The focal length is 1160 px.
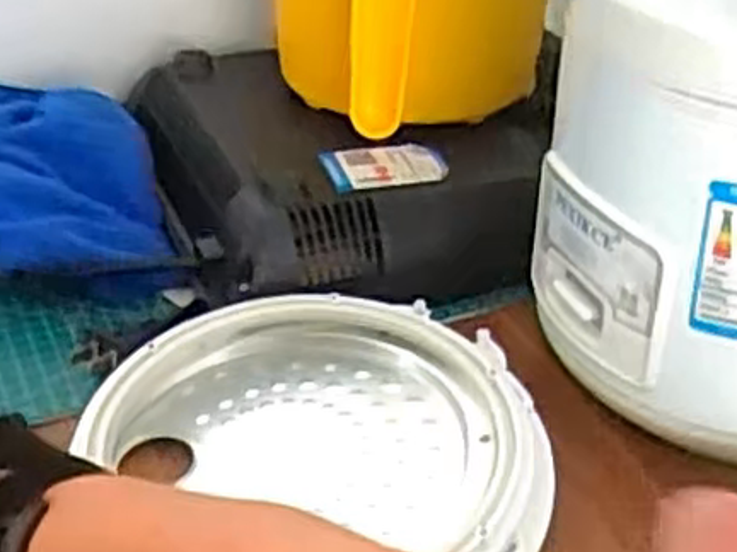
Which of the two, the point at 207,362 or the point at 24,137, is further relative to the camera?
the point at 24,137

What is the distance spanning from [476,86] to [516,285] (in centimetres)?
11.9

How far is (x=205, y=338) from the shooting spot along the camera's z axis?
1.791 ft

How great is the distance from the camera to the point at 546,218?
0.52 metres

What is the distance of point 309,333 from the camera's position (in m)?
0.55

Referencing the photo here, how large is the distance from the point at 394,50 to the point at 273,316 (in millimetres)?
173

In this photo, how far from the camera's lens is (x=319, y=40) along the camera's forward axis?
64.6 cm

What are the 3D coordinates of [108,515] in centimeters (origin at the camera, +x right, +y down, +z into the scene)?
(-6.8, 6.2, 29.9)

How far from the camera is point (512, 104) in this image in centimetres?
67.6

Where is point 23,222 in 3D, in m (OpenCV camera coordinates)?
(-0.185, -0.029, 0.611)

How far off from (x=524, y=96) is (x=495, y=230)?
0.10 meters

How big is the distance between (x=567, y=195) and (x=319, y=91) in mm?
214

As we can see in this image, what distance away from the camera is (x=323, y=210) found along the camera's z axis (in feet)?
1.94

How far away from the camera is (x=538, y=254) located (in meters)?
0.54

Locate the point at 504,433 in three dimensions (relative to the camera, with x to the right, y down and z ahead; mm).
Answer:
(58, 68, 500)

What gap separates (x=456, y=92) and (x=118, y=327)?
0.23m

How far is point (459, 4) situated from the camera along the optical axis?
2.033 ft

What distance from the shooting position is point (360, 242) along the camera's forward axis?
60.9 centimetres

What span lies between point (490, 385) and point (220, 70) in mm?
320
